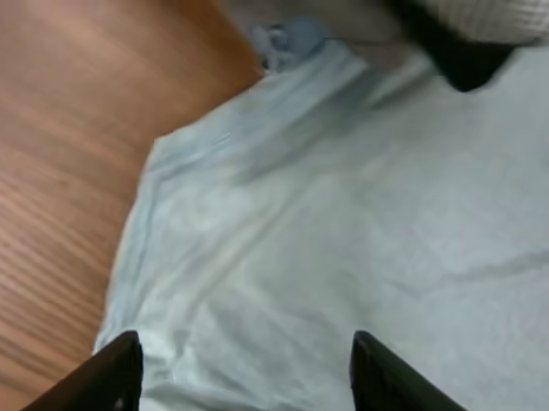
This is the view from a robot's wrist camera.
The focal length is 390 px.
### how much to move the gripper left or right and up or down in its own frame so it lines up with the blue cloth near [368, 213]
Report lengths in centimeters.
Right: 6.9 centimeters, down: 2.5 centimeters

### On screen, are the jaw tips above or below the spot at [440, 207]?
Below

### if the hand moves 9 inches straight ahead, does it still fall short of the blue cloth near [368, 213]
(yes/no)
No

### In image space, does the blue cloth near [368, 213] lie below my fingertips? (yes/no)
No

